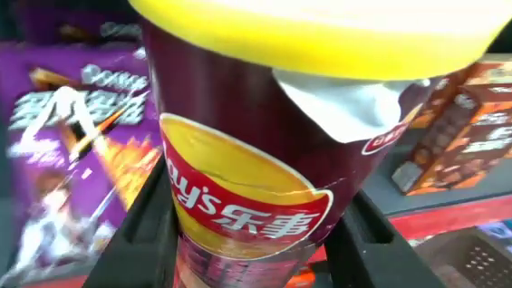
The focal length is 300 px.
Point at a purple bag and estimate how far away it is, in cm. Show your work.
Position in the image: (84, 150)
Edge pixels: (66, 46), (84, 263)
Size in the image = sqrt((84 - 66)^2 + (263 - 46)^2) = 218 px
True size ≈ 22.6 cm
Depth = focal length * true size / size in the image = 300 * 22.6 / 218 = 31.1 cm
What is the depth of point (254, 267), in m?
0.091
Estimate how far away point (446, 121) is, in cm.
38.0
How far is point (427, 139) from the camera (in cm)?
40.6
